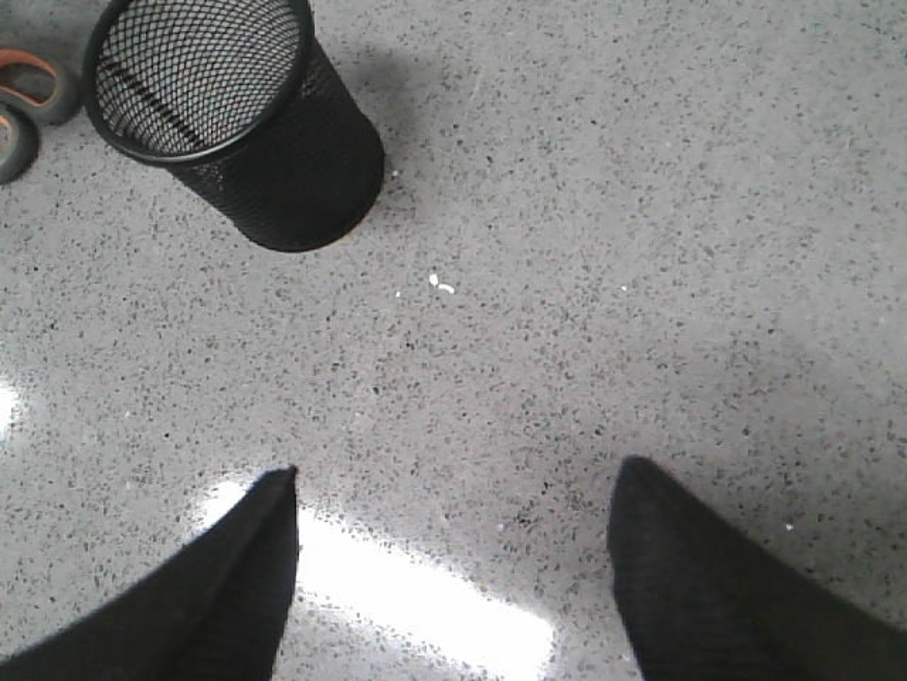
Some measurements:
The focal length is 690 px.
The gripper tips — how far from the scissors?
Approx. 38.9 cm.
